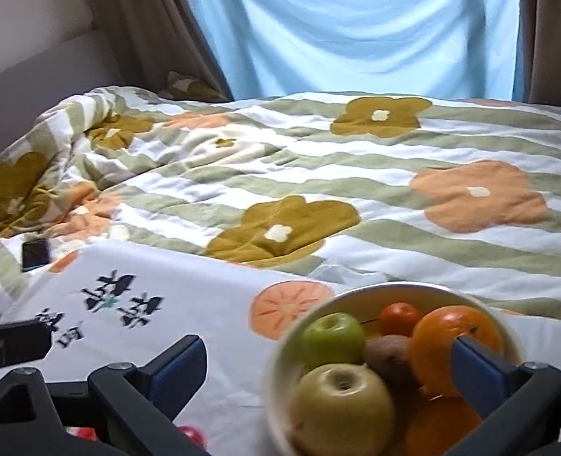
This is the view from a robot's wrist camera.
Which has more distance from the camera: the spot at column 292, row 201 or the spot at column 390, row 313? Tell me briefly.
The more distant is the spot at column 292, row 201.
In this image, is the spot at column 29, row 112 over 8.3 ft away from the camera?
no
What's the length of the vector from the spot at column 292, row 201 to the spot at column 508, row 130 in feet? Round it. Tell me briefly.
Estimated: 2 ft.
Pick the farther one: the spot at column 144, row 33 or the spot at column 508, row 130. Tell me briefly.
I think the spot at column 144, row 33.
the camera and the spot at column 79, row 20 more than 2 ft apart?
yes
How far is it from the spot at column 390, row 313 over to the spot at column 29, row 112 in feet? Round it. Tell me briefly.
About 5 ft, straight-line.
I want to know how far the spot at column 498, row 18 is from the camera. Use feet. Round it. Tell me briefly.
Its depth is about 4 ft.
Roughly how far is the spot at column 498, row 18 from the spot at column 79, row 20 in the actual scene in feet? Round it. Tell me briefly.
Roughly 5 ft in a straight line.
